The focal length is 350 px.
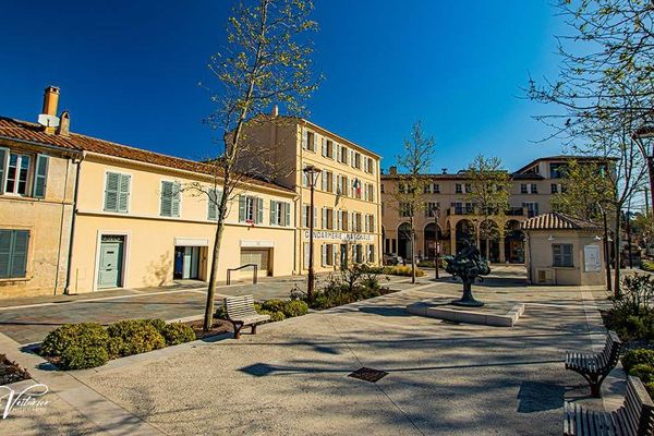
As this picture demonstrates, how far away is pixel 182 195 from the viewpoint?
59.7 feet

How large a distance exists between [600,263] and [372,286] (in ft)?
47.3

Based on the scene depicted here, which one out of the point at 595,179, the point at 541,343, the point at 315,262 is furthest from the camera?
the point at 315,262

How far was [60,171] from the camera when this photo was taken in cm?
1376

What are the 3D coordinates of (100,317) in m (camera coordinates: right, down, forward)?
(-6.40, 2.82, 9.77)

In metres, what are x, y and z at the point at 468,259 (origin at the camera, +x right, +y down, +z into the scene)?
(4.70, 1.40, 11.51)

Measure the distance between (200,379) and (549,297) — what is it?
15.5 meters

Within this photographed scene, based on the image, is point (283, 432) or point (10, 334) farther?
point (10, 334)

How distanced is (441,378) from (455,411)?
1.15m

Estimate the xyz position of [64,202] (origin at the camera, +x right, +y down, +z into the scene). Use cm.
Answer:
(-1046, -63, 1378)

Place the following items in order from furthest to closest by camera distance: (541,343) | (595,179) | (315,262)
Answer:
(315,262)
(595,179)
(541,343)

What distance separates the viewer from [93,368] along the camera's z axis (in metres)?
5.80

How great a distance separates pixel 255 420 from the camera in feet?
13.9

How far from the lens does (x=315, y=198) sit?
27.2 m

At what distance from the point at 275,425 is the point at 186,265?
16.5 metres

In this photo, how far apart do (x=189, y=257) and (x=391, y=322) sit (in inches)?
524

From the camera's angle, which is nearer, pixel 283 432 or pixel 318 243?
pixel 283 432

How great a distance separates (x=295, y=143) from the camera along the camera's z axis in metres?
25.7

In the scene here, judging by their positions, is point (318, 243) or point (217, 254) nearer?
point (217, 254)

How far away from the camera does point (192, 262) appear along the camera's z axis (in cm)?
1942

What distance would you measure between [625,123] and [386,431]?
617 cm

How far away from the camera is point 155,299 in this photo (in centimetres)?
1328

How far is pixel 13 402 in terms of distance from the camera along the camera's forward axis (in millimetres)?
4539
